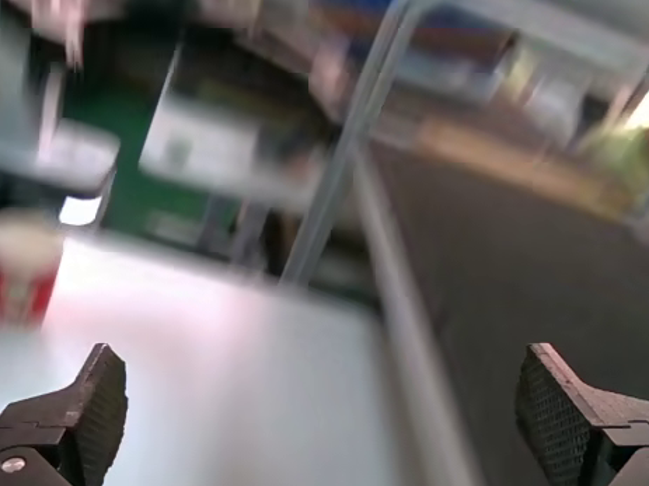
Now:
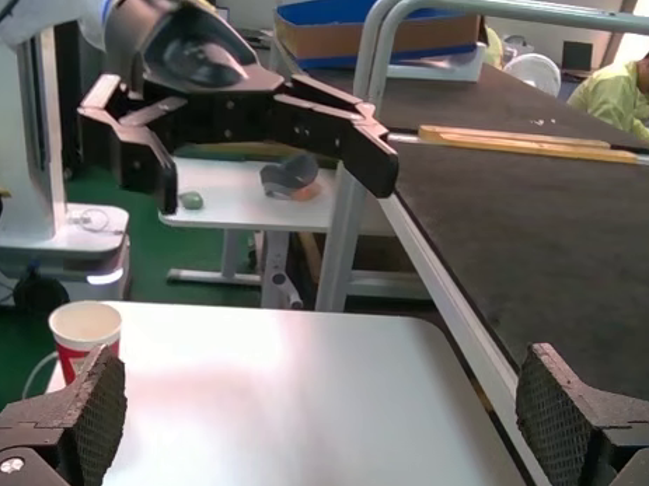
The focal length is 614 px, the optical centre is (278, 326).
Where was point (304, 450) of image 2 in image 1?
[224, 424]
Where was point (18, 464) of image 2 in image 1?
on the gripper
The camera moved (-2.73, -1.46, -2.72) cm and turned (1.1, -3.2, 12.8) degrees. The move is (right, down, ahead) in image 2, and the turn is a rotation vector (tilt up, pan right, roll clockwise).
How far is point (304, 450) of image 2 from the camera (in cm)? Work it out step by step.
In image 1: (224, 424)
Lens distortion: small
Corrected for the turn = (224, 424) rotated by (-1.1, 3.2, -12.8) degrees = (282, 442)
Shift in x = 282 - 304 = -22 px
Pixels from centre = 282 - 278 = 4 px
Depth = (focal length × move right - pixels from centre × move ahead) / shift = (614 × (-2.73) - 4 × (-2.72)) / (-22) = (-1676.22 - (-10.88)) / (-22) = -1665.34 / (-22) = 75.7 cm
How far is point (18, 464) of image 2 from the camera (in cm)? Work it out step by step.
In image 1: it moves with the camera, so can't triangulate
Depth ≈ 9.9 cm
